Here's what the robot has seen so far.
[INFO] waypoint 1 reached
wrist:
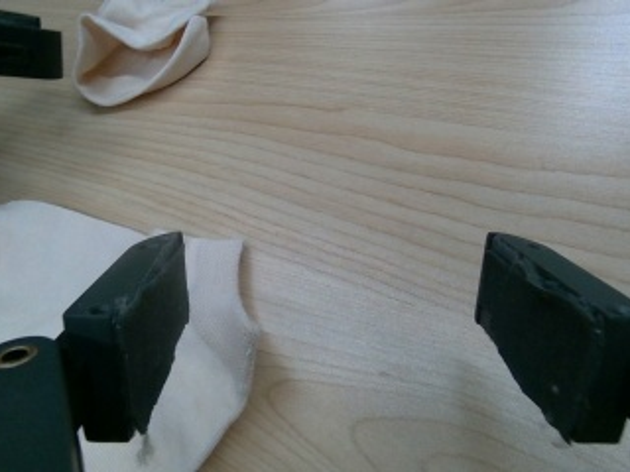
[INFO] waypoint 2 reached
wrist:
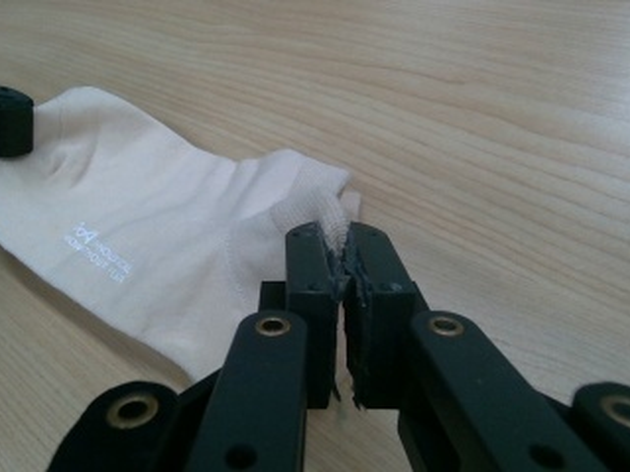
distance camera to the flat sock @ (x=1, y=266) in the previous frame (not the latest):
19.6 cm
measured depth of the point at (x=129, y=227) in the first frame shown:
19.3 cm
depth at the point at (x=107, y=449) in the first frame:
13.1 cm
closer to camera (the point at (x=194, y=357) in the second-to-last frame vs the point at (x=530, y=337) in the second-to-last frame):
the point at (x=530, y=337) in the second-to-last frame
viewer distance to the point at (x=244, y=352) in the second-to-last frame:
14.6 cm
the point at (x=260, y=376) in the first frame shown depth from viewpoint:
14.2 cm
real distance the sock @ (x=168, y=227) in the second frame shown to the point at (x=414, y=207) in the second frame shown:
9.7 cm
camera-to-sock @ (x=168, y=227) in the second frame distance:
16.4 cm
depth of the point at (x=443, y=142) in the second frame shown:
18.7 cm
